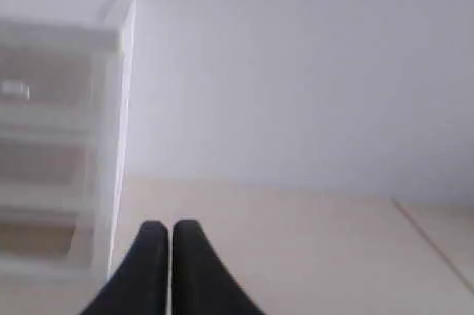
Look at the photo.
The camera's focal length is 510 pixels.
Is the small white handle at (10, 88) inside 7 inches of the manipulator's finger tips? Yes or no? No
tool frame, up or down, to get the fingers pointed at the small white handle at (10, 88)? Down
